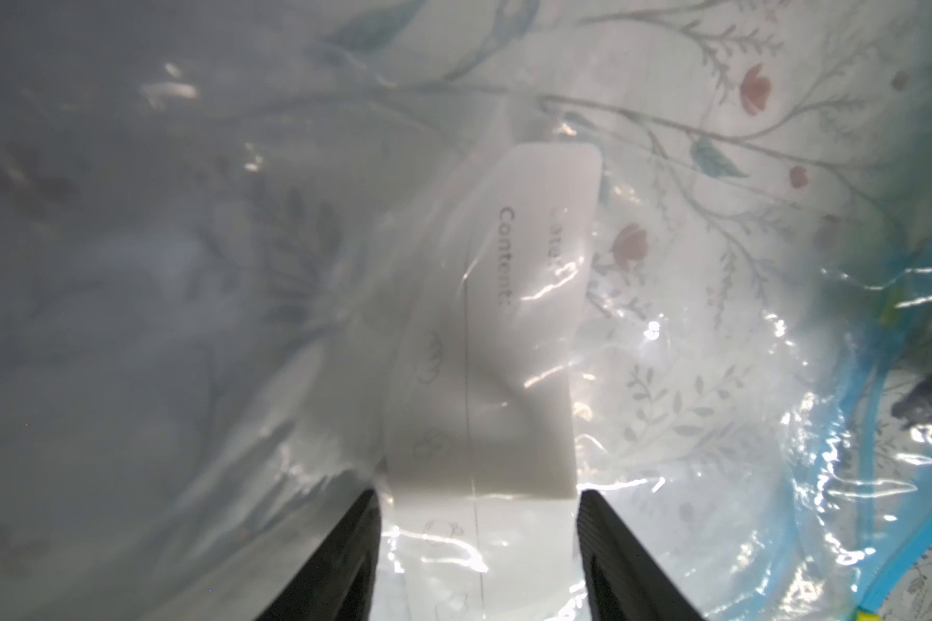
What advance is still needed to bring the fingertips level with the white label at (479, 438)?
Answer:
9 mm forward.
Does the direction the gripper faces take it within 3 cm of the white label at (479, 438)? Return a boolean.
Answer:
True
